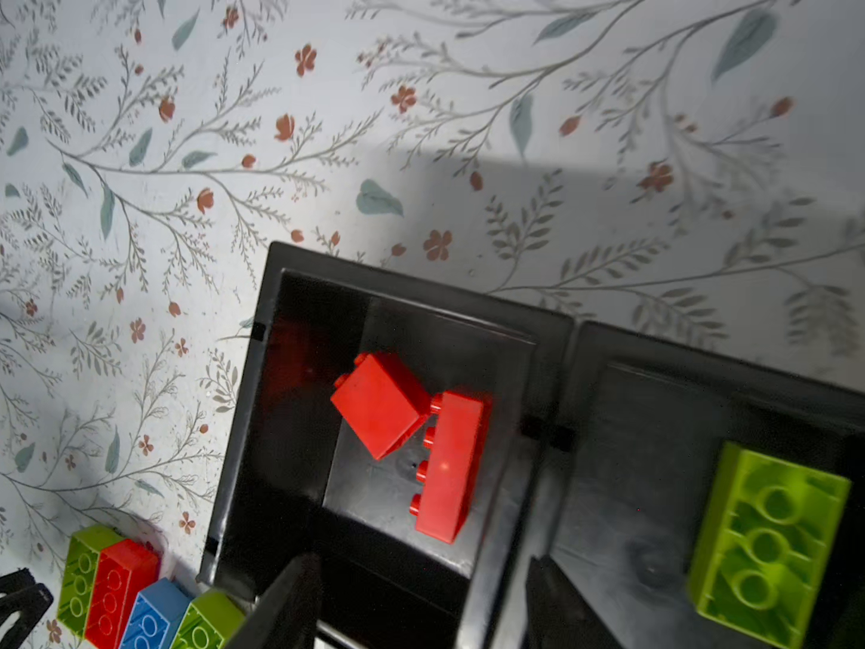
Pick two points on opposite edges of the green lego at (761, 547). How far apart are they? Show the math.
True size ≈ 6.4 cm
Edge pixels: (736, 631), (788, 462)
Size in pixels = √((788 - 736)² + (631 - 462)²) = 177 px
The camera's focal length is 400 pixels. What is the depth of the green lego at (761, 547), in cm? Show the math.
Distance from the camera = focal length · true size / size in pixels = 400 · 6.4 / 177 = 14.5 cm
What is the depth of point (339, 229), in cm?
24.1
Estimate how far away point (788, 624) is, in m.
0.150
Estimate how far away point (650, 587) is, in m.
0.185
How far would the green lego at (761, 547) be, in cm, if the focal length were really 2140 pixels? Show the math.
Distance from the camera = focal length · true size / size in pixels = 2140 · 6.4 / 177 = 77.4 cm
